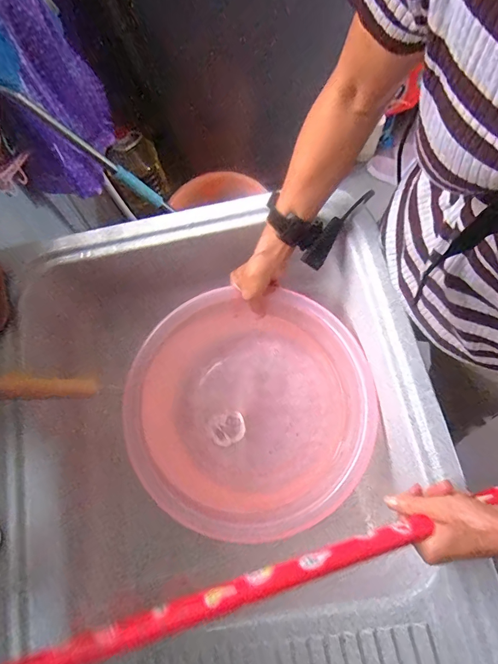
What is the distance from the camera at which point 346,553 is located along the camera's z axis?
1.097 feet

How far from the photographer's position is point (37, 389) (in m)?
0.45

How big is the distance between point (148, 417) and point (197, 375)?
99mm

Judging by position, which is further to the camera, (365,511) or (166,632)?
(365,511)

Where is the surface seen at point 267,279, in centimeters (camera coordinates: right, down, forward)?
(2.6, -7.2, 54.1)

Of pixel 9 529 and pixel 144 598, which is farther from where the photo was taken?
pixel 144 598

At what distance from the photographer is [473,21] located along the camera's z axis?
19.0 centimetres

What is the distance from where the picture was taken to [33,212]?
0.82 meters

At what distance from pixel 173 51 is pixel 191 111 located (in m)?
0.20

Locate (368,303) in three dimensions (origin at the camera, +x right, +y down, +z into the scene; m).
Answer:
(0.155, -0.037, 0.503)

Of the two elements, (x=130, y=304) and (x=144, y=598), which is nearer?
(x=144, y=598)

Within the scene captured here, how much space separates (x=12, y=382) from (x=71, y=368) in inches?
7.36

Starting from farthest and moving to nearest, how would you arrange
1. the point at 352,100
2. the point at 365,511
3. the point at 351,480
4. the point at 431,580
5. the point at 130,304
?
1. the point at 130,304
2. the point at 365,511
3. the point at 351,480
4. the point at 431,580
5. the point at 352,100

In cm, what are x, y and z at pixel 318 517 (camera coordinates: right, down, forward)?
(8.9, 23.7, 48.2)

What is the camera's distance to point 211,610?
30.2 centimetres

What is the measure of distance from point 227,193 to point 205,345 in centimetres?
69.7

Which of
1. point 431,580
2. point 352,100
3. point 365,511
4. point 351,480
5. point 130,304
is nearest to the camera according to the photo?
point 352,100

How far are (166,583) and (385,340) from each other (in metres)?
0.45

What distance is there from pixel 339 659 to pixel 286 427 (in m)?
0.30

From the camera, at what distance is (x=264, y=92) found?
131.1 centimetres

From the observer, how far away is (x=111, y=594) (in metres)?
0.51

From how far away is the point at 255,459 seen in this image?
605mm

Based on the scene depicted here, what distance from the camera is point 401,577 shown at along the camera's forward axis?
0.43 m
